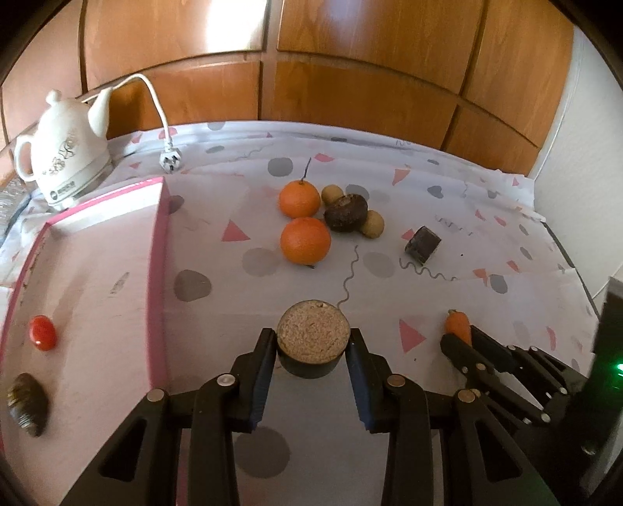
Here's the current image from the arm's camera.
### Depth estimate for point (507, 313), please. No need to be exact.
19 centimetres.

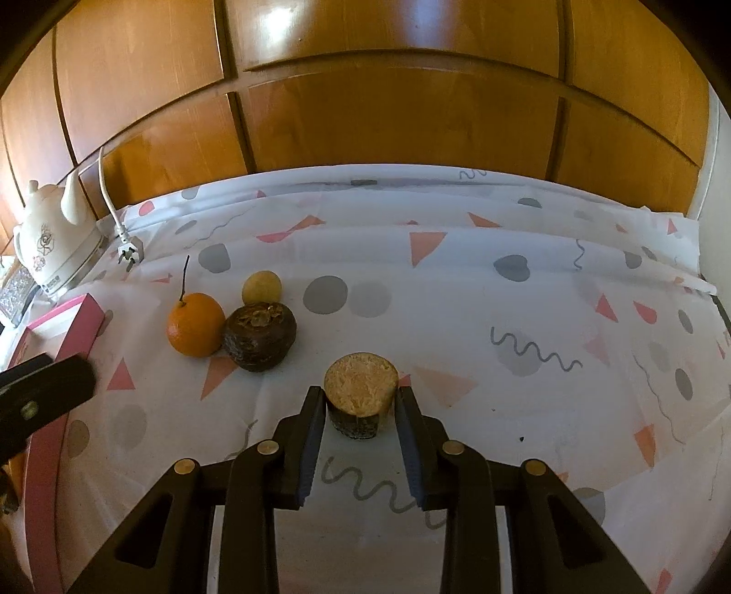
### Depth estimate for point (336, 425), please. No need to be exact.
12 centimetres.

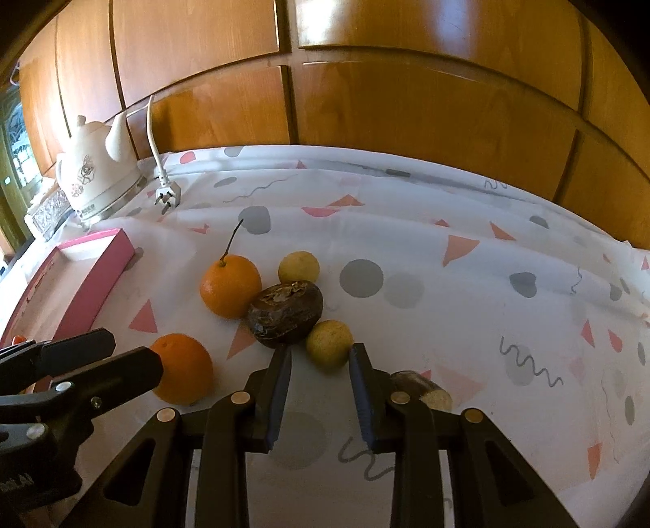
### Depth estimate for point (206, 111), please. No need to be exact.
29 centimetres.

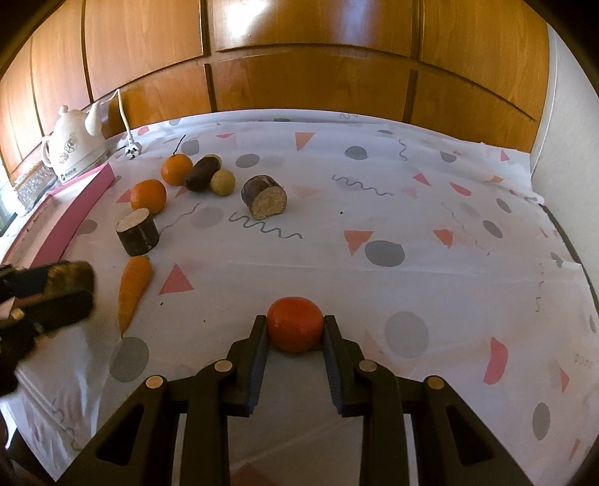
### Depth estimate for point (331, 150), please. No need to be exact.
27 centimetres.

